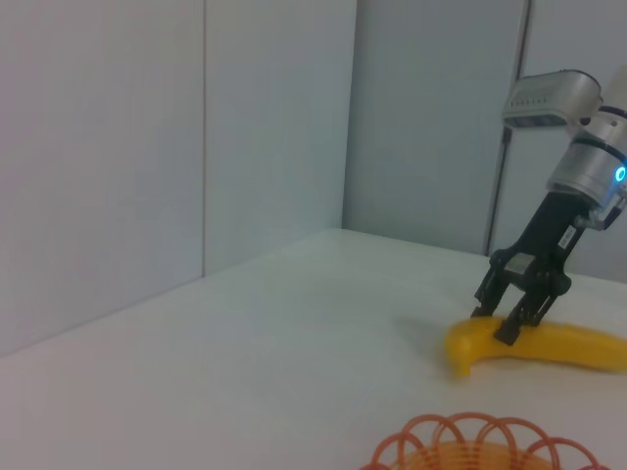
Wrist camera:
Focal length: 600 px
The pale panelled wall @ (196, 148) vs the surface at (537, 179), which is nearer the lens? Tell me briefly.
Answer:
Closer: the pale panelled wall @ (196, 148)
Which is at a greater distance from the camera, the banana @ (559, 352) or the surface at (190, 89)? Answer in a sentence.
Answer:
The surface at (190, 89) is the more distant one.
How far is it from the banana @ (559, 352) over to the pale panelled wall @ (196, 148)? Give it in inches. Tell me briefly.
Answer:
roughly 18.1 inches
I need the actual distance from the surface at (622, 373) to the surface at (341, 42), not the on-screen one. Give it in inches. Tell me briefly.
Answer:
Around 27.0 inches, point to point.
What is the depth value of the surface at (622, 373)? Give it in inches. Answer in a sentence.
Answer:
It's about 23.1 inches away.
depth from camera for the surface at (613, 427)
Give it in inches. Tell me briefly.
Answer:
Roughly 19.2 inches from the viewpoint.
